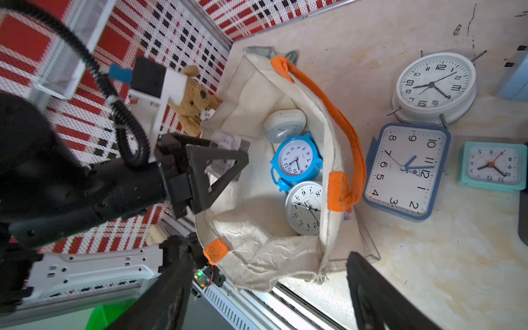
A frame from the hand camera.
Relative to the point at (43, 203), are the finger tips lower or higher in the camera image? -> lower
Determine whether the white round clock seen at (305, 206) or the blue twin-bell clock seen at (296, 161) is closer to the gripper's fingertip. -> the white round clock
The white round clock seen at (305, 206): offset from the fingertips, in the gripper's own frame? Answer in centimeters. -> right by 8.0 cm, down by 15.7 cm, forward by 24.0 cm
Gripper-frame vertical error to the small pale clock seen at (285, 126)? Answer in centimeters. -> down by 3.1 cm
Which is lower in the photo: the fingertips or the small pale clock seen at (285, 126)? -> the fingertips
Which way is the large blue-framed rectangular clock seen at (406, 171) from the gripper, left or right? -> right
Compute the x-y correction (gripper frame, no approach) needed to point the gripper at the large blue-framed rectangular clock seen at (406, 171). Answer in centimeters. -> right by 23.8 cm, down by 6.6 cm
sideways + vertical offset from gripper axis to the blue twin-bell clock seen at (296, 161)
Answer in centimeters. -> right by 7.0 cm, down by 10.3 cm
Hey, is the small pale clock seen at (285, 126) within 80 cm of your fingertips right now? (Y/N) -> Y
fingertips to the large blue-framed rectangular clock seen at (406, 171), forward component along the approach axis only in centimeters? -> about 21.6 cm
